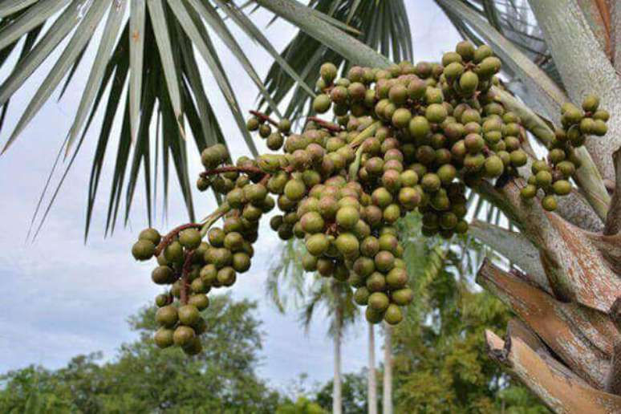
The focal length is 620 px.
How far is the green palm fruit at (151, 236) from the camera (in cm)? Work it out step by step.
Opposite edges: (140, 232), (160, 239)
True span ≈ 4.8 cm
Apparent span = √((160 − 140)² + (239 − 232)²) = 21 px
Depth = focal length × true span ÷ apparent span = 620 × 4.8 ÷ 21 = 141.7 cm
